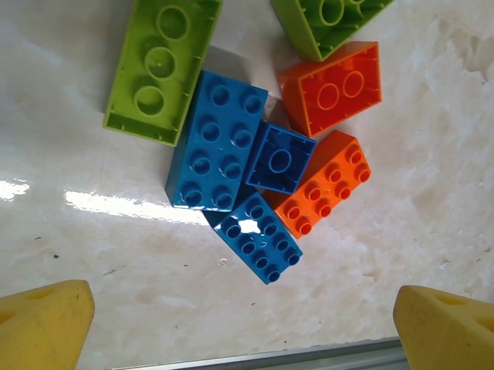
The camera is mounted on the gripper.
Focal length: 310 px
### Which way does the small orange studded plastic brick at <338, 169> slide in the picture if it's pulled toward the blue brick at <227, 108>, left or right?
left

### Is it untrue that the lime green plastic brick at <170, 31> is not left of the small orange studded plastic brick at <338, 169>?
yes

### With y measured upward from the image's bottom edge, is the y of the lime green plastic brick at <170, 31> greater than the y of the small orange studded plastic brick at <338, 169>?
yes

